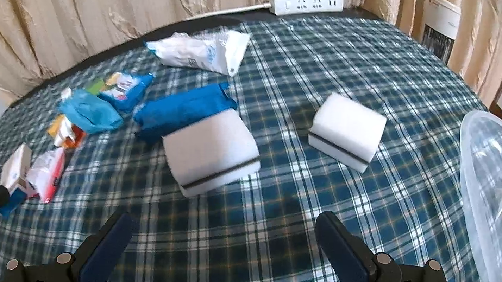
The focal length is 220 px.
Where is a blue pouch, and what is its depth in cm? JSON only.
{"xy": [184, 114], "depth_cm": 18.5}
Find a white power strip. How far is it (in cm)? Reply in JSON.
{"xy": [307, 3], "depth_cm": 37.2}
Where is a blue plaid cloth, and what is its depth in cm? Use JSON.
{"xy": [292, 261], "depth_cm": 11.5}
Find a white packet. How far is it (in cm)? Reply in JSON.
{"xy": [201, 51], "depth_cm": 24.2}
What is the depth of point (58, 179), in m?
0.188
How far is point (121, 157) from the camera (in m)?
0.196
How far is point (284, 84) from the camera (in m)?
0.222
